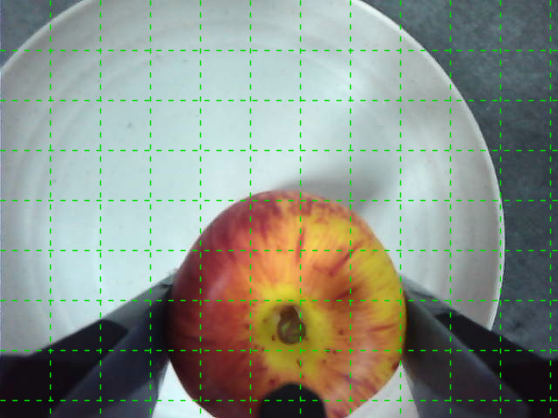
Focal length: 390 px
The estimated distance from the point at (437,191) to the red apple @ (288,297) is 0.10 m.
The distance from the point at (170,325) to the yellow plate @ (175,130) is 0.09 m.
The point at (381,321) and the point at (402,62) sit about 0.10 m from each other.
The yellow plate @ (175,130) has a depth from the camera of 0.17 m.
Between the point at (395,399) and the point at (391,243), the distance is 0.07 m.
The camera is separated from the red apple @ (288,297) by 0.10 m.
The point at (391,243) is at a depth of 0.17 m.
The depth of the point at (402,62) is 0.15 m.
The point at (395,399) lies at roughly 0.17 m from the camera.
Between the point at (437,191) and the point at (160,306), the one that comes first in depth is the point at (160,306).
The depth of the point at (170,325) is 0.11 m.
